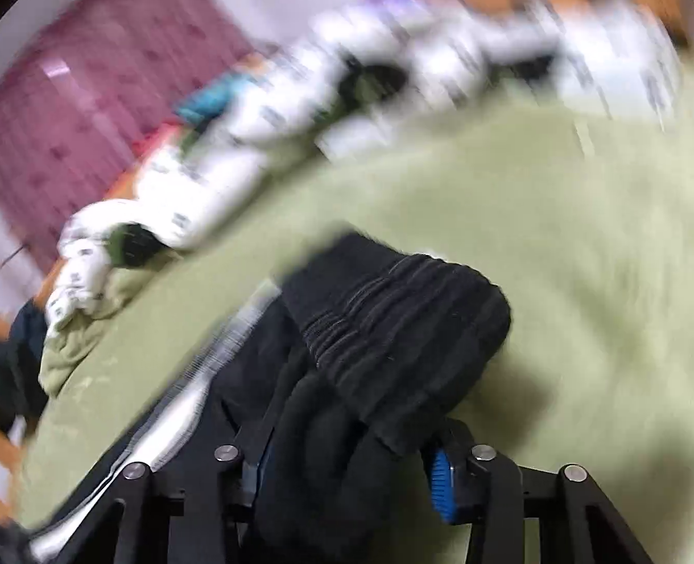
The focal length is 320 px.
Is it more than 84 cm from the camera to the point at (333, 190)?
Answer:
no
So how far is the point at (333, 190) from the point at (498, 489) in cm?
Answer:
approximately 41.8 cm
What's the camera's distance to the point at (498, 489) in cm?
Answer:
approximately 5.6 cm
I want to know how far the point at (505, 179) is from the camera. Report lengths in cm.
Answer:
approximately 25.2 cm
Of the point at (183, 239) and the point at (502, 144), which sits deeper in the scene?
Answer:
the point at (183, 239)
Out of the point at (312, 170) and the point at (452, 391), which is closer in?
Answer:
the point at (452, 391)
